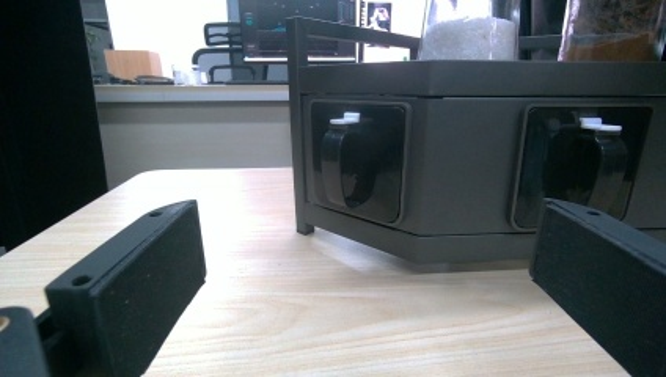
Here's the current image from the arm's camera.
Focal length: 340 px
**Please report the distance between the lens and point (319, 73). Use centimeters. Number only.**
22.6

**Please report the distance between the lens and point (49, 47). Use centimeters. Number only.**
110.5

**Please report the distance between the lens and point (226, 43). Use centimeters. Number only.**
235.7

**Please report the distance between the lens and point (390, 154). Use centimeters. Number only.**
20.4

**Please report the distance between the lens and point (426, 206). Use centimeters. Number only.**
20.1

